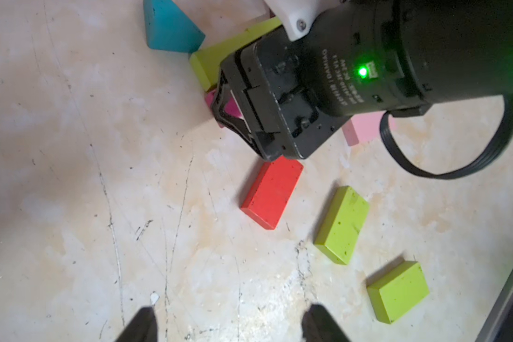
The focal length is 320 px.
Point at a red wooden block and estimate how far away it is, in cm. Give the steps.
Pixel: (273, 187)
Edges: (254, 181), (289, 198)
Apparent size = sqrt((289 - 254)^2 + (198 - 181)^2) = 39 px
True size: about 3.3 cm
Depth = focal length * true size / apparent size = 320 * 3.3 / 39 = 27.1 cm
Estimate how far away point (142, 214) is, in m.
0.227
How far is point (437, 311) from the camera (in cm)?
32.0
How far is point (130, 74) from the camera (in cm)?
24.6
